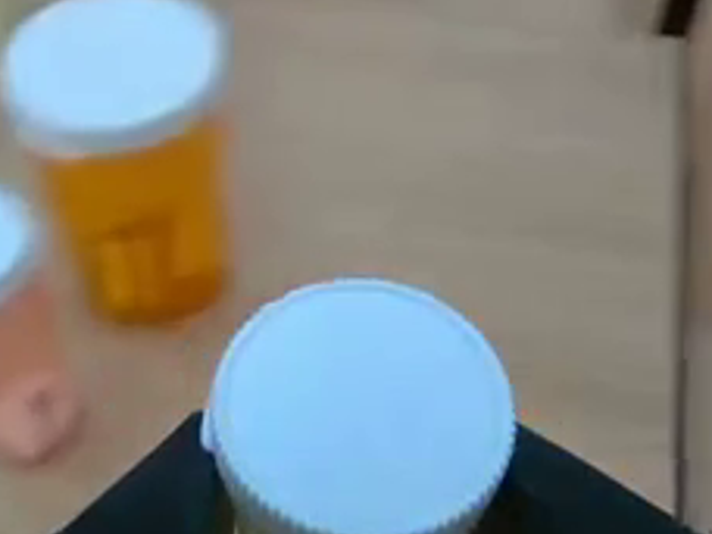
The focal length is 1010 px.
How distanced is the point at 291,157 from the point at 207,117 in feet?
0.243

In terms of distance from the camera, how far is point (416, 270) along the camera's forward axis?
247 mm

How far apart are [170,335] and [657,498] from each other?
0.360 feet

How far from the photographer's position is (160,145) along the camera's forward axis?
0.627 ft

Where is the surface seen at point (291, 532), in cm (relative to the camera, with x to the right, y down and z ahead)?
(-0.5, 2.1, 8.0)

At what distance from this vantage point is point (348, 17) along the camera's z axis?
311mm

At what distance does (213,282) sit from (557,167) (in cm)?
9.8

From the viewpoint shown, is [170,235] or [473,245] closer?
[170,235]

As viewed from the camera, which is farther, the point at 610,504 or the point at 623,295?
the point at 623,295

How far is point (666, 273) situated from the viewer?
250 mm

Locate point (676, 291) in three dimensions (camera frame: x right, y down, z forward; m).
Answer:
(0.074, 0.006, 0.247)

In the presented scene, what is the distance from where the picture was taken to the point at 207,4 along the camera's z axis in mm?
317

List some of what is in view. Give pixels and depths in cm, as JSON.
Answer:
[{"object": "white cap", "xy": [360, 416], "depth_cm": 8.3}]

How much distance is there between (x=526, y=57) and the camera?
0.985 ft

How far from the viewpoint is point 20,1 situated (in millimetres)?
316

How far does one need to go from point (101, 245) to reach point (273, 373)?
5.36 inches

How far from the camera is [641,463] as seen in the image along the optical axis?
0.215m

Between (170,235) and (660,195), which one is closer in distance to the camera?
(170,235)
